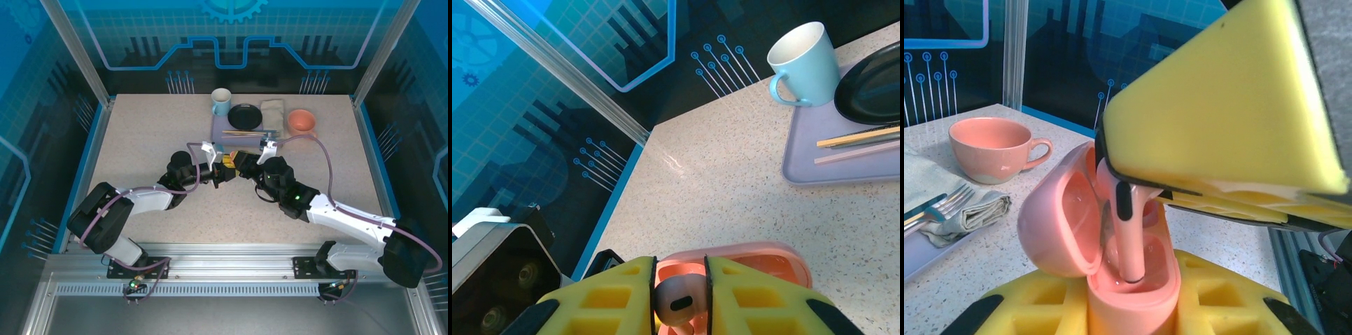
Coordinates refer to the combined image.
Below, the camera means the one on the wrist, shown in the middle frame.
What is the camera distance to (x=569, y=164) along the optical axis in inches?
29.08

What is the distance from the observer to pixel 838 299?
0.883 feet

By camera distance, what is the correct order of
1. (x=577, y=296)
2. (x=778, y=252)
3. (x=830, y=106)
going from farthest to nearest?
(x=830, y=106), (x=778, y=252), (x=577, y=296)

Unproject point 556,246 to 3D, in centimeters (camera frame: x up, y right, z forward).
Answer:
(-18.9, -29.9, 67.8)

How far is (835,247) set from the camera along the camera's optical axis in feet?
0.98

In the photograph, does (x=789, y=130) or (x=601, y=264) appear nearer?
(x=601, y=264)

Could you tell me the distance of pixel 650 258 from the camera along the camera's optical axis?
0.09m

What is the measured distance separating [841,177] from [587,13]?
606mm

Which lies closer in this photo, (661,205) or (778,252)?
(778,252)

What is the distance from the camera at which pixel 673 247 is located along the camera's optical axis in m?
0.47

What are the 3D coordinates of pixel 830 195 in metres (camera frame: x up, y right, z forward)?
(-0.031, 0.191, 0.338)

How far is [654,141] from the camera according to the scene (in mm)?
799

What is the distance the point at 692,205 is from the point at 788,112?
0.783 ft

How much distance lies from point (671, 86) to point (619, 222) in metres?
0.37

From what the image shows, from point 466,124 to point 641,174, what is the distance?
0.41 m

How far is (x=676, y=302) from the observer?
0.263 ft

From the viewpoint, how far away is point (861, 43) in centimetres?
45.3
